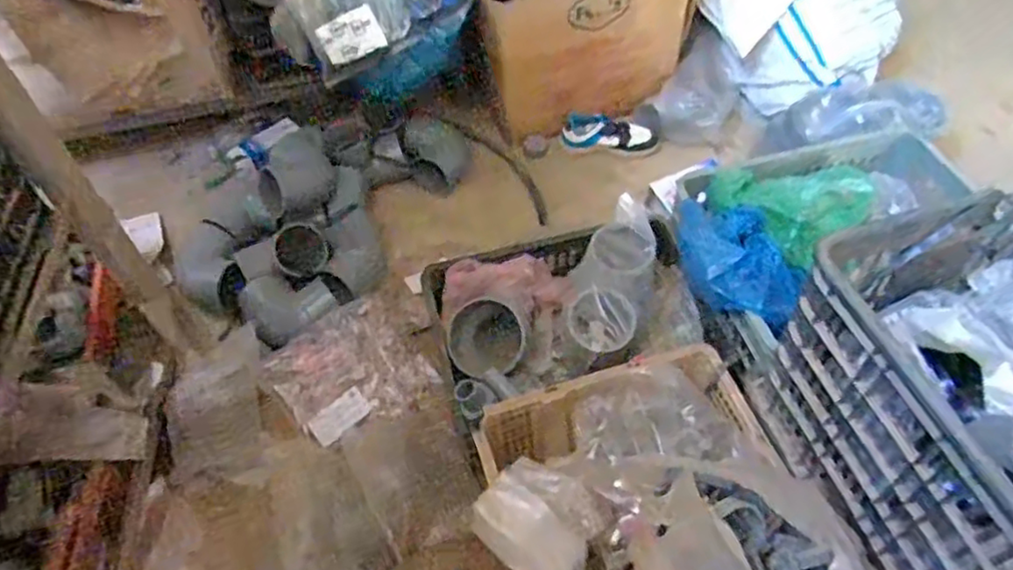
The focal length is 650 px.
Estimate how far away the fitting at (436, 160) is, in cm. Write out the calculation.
Opposite edges: (435, 119), (435, 193)
Actual span ≈ 16.0 cm
Apparent span = 193 − 119 = 74 px
Distance from the camera = focal length × actual span / apparent span = 650 × 16.0 / 74 = 140.5 cm
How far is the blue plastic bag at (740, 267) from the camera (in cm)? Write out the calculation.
Opposite edges: (683, 201), (777, 337)
Actual span ≈ 24.2 cm
Apparent span = √((777 − 683)² + (337 − 201)²) = 165 px
Distance from the camera = focal length × actual span / apparent span = 650 × 24.2 / 165 = 95.3 cm
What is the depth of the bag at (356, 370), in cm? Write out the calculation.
Opposite edges: (293, 417), (413, 336)
Actual span ≈ 25.2 cm
Apparent span = √((413 − 293)² + (417 − 336)²) = 145 px
Distance from the camera = focal length × actual span / apparent span = 650 × 25.2 / 145 = 113.0 cm
